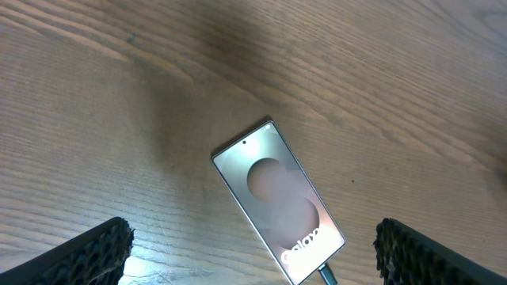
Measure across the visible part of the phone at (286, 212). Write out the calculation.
Real span ≈ 15.9 cm
Endpoints: (240, 139), (319, 265)
Span in the image = √((319 − 240)² + (265 − 139)²) = 149 px
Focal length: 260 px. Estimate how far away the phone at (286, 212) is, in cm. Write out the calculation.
Depth = focal length × real span ÷ span in the image = 260 × 15.9 ÷ 149 = 27.7 cm
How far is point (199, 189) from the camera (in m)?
0.255
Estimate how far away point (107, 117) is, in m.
0.237
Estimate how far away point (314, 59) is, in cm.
31.0
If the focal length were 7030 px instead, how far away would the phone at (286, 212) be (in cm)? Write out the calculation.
Depth = focal length × real span ÷ span in the image = 7030 × 15.9 ÷ 149 = 750.2 cm
